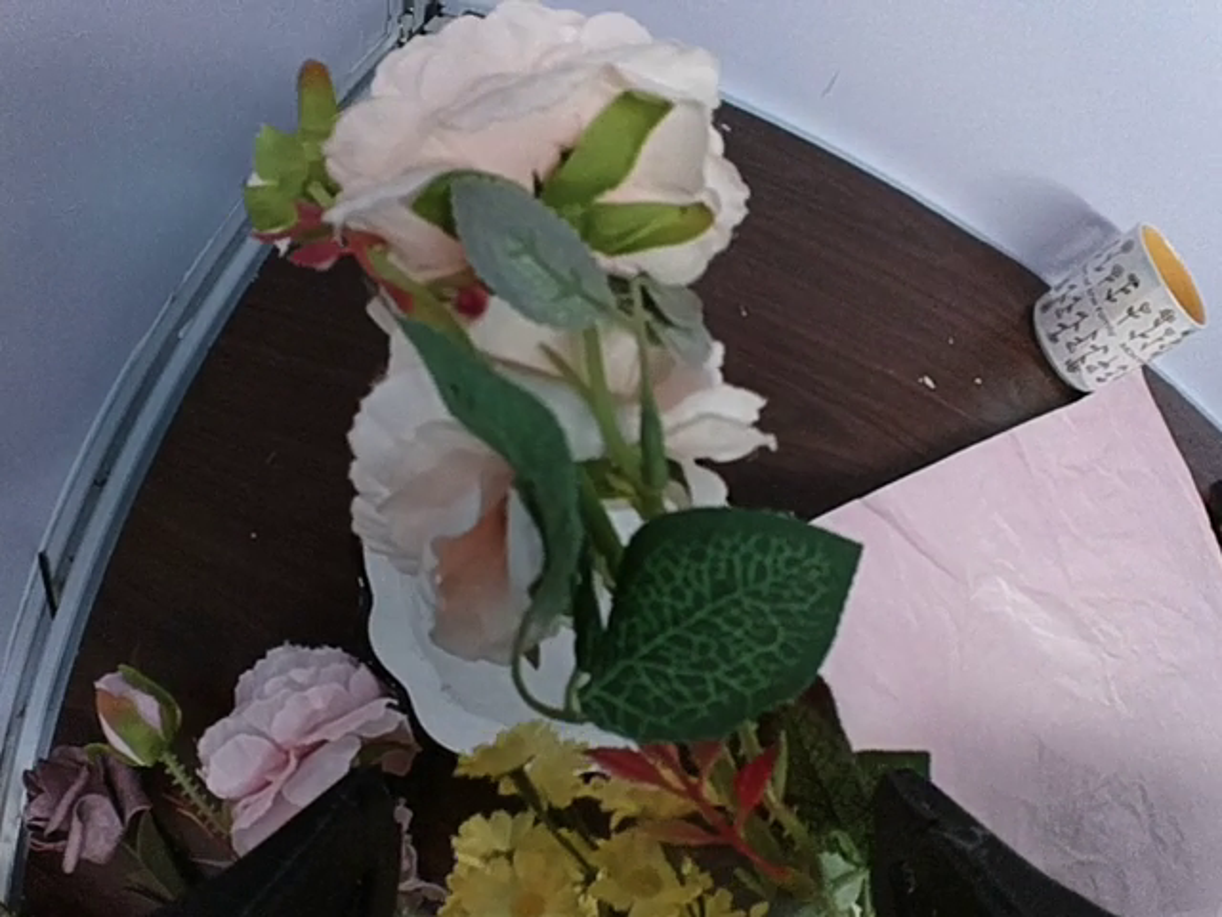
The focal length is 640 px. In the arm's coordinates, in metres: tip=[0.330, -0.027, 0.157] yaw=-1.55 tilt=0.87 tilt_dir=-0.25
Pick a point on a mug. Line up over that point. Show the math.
Mug: pixel (1131, 304)
Where the gripper would land: (516, 765)
Error right in the image: about 0.366 m
Error up in the image: about 0.249 m
Image right, in the arm's axes = (cos(yaw), sin(yaw)) = (cos(-1.55), sin(-1.55)) = (0.021, -1.000)
Image up, in the arm's axes = (-sin(yaw), cos(yaw)) = (1.000, 0.021)
Move = error right * image right + error up * image up = 0.366 * (0.021, -1.000) + 0.249 * (1.000, 0.021) = (0.257, -0.361) m
Target = tip + move = (0.330, -0.027) + (0.257, -0.361) = (0.587, -0.388) m
Length of the move = sqrt(0.257^2 + (-0.361)^2) = 0.443 m
Already lined up (within 0.02 m)? 0.443 >= 0.02, so no
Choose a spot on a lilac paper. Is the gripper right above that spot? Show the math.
Lilac paper: pixel (1033, 625)
Where the gripper would land: (516, 765)
Error right in the image: about 0.289 m
Error up in the image: about 0.058 m
Image right, in the arm's axes = (cos(yaw), sin(yaw)) = (cos(-1.55), sin(-1.55)) = (0.021, -1.000)
Image up, in the arm's axes = (-sin(yaw), cos(yaw)) = (1.000, 0.021)
Move = error right * image right + error up * image up = 0.289 * (0.021, -1.000) + 0.058 * (1.000, 0.021) = (0.064, -0.288) m
Target = tip + move = (0.330, -0.027) + (0.064, -0.288) = (0.394, -0.315) m
Length of the move = sqrt(0.064^2 + (-0.288)^2) = 0.295 m
Lined up (within 0.02 m)? 0.295 >= 0.02, so no
